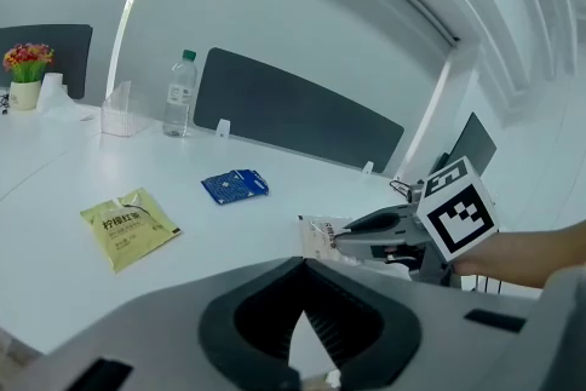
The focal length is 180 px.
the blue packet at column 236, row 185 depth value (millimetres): 320
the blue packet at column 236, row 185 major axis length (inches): 4
